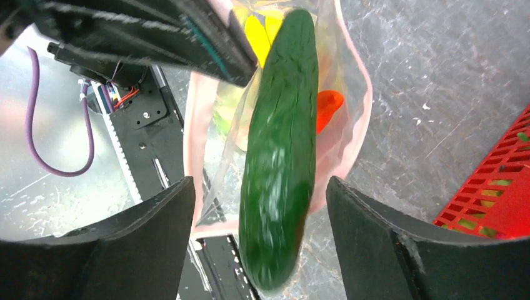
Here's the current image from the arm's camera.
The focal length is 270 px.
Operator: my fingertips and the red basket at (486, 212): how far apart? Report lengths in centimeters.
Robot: 27.4
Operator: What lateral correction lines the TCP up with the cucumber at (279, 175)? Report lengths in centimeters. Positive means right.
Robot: 0.9
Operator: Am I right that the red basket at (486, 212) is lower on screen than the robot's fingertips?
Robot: yes
